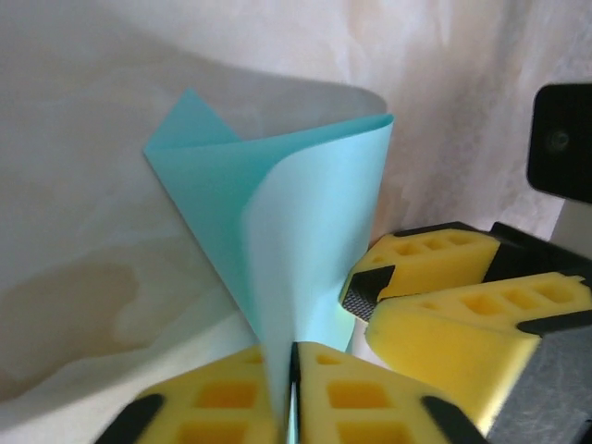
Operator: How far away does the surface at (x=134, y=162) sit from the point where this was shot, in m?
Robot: approx. 0.070m
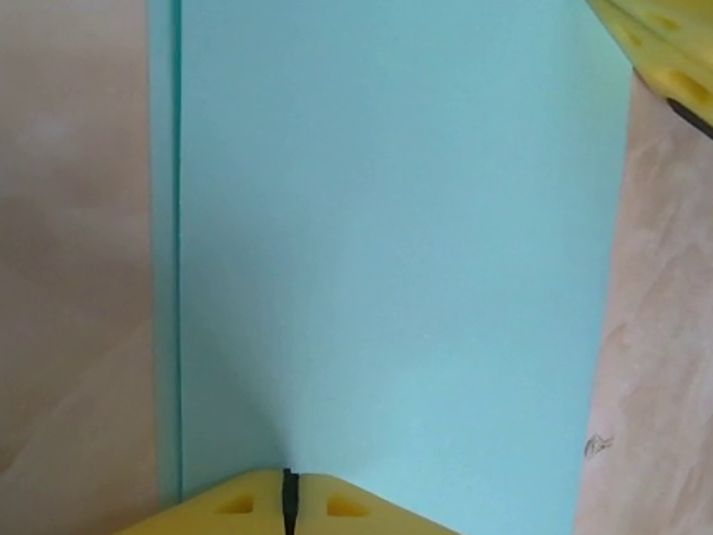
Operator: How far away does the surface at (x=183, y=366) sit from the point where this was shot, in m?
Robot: approx. 0.078m
